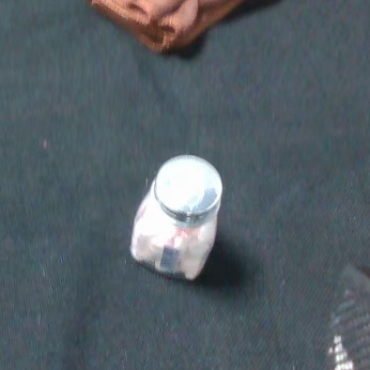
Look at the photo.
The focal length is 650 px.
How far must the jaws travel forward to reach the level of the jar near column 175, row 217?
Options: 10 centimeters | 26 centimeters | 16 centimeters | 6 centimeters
16 centimeters

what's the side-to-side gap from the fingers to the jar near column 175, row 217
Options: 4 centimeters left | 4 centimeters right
4 centimeters right

